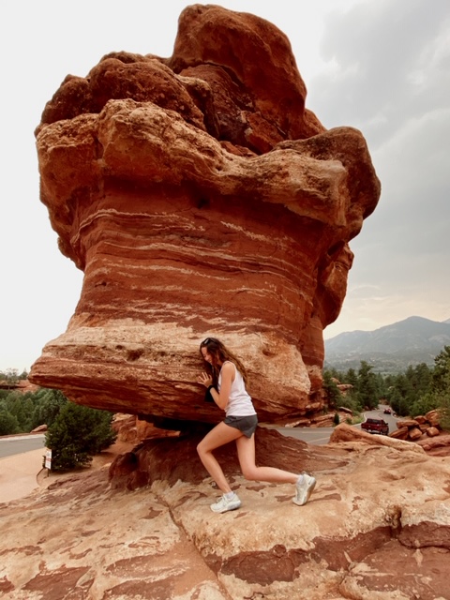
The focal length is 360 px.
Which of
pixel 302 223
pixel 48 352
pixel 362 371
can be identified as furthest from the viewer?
pixel 362 371

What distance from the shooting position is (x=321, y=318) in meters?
10.7

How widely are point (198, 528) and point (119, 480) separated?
3.52m

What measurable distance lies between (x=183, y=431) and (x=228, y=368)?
362 cm

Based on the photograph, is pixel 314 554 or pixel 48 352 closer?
pixel 314 554

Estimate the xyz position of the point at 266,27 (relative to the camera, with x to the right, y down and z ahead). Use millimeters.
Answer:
(1054, -6878, 9031)

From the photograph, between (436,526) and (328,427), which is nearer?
(436,526)

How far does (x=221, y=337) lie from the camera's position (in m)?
5.80

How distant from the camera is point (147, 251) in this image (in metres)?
6.47

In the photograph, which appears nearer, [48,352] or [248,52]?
[48,352]

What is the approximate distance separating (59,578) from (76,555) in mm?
366

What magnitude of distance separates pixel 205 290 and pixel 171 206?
5.72 ft

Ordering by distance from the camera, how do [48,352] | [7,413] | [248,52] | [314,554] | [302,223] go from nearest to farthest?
[314,554] → [48,352] → [302,223] → [248,52] → [7,413]

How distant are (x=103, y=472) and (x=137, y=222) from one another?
571 centimetres

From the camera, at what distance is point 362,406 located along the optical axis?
6519 centimetres

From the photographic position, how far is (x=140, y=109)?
594 centimetres

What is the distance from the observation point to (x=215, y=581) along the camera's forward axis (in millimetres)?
3236

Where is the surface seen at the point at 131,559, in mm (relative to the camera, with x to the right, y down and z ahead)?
(-962, 2673, 3688)

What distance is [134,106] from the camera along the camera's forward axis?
6055 millimetres

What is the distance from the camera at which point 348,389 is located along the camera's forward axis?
6881cm

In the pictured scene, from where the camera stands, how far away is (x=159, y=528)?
4316 millimetres

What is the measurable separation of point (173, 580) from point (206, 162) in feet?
19.4

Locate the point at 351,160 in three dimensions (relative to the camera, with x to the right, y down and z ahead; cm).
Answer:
(265, -293, 752)
